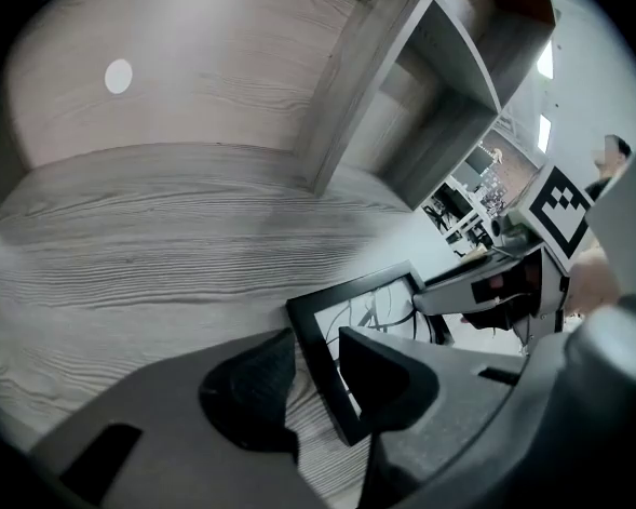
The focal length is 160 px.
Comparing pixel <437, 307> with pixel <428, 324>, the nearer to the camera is pixel <437, 307>.
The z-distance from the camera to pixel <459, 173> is 157.4 centimeters.
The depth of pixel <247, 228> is 14.9 centimeters.
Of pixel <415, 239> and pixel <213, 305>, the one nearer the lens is pixel <213, 305>.
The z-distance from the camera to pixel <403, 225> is 28.0 centimeters.
